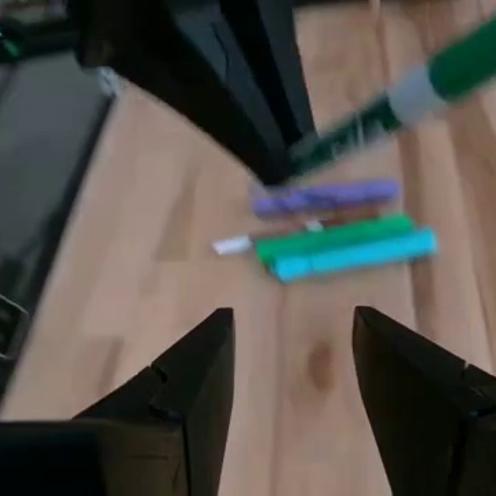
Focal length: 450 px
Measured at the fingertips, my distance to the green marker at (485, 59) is 3 inches.
